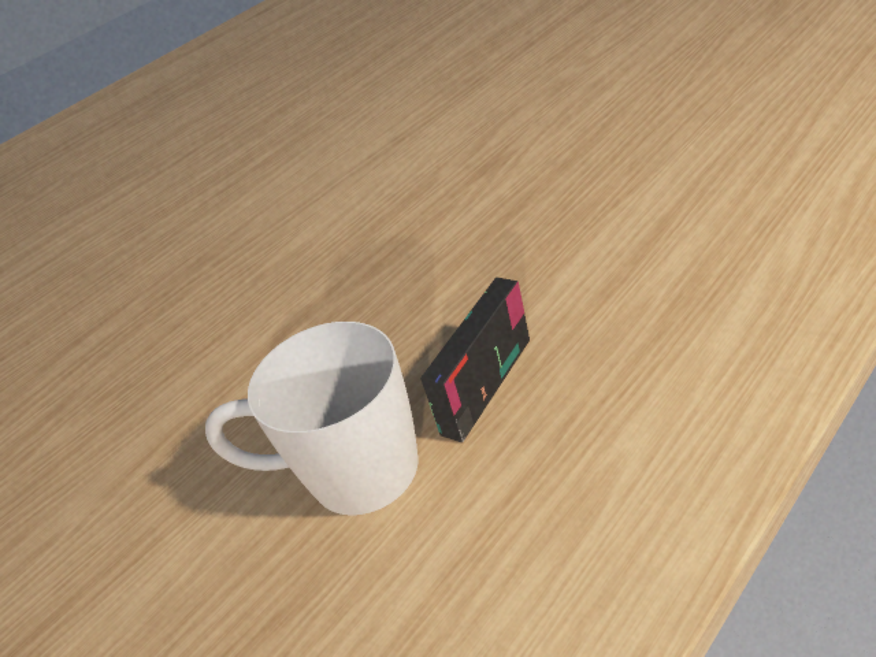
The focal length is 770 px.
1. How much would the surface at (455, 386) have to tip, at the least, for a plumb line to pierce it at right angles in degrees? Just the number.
90
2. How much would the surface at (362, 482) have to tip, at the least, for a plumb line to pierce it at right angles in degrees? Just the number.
83
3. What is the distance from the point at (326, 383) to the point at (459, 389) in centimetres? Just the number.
9
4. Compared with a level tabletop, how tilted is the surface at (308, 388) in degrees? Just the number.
85
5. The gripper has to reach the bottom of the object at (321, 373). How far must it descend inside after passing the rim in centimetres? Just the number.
8
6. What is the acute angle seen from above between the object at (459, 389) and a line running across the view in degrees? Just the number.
59
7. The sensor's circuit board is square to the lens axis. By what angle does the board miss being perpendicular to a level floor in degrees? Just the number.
40
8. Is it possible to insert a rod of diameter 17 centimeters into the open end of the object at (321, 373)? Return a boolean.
false
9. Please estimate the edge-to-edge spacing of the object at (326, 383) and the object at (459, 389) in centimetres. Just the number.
1
